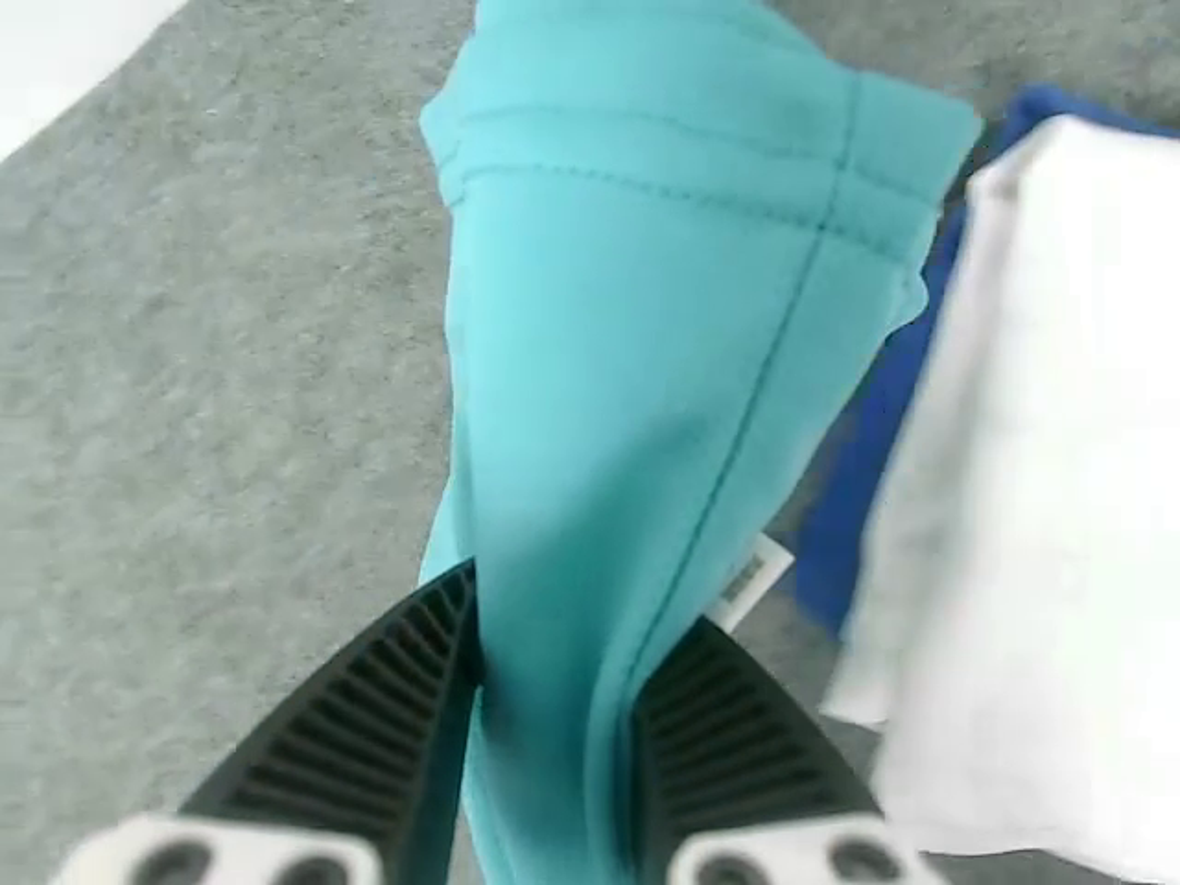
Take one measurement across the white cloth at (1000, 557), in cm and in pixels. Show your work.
Actual size ≈ 16.7 cm
Edge pixels: (1000, 159), (1000, 850)
Apparent size = 850 - 159 = 691 px
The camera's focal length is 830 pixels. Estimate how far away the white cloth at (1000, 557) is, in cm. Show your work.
Depth = focal length * actual size / apparent size = 830 * 16.7 / 691 = 20.1 cm
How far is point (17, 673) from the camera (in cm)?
30.9
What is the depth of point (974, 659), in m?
0.191
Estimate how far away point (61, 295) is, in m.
0.329
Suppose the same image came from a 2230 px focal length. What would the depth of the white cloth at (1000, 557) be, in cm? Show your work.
Depth = focal length * actual size / apparent size = 2230 * 16.7 / 691 = 53.9 cm
